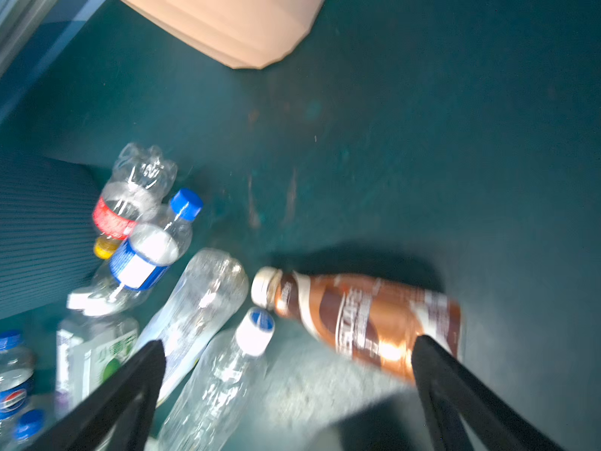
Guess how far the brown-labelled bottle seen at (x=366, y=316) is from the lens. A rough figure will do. Approximately 18 cm.
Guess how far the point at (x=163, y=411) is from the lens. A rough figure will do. Approximately 32 cm.
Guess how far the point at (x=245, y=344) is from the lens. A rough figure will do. Approximately 23 cm.
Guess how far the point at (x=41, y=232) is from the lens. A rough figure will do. Approximately 27 cm.
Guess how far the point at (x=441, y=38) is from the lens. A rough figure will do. Approximately 21 cm.
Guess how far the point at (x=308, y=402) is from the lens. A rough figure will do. Approximately 26 cm.
